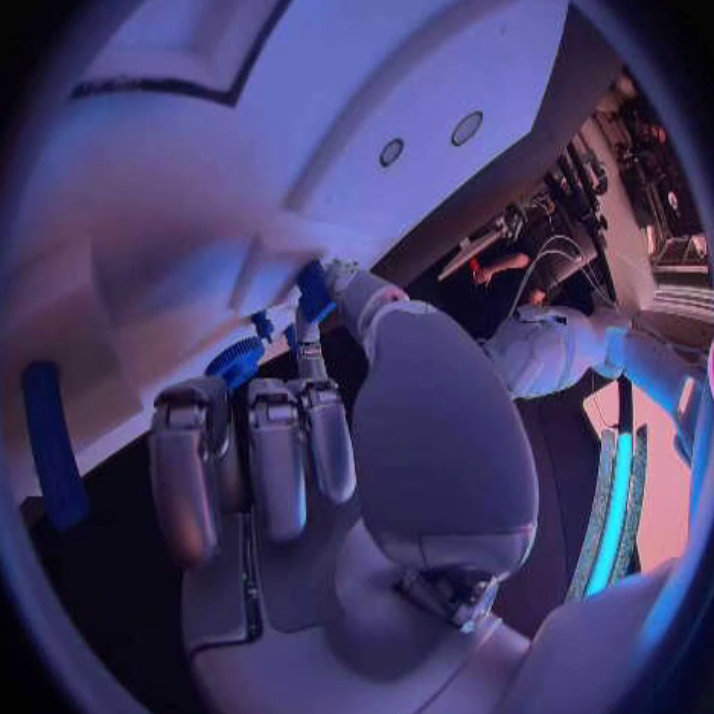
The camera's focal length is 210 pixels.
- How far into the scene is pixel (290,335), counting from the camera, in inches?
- approximately 8.8 inches
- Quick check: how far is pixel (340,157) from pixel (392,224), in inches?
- approximately 3.8 inches
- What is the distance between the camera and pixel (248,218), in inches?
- approximately 2.6 inches
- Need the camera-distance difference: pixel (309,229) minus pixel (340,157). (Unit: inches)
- approximately 1.3 inches
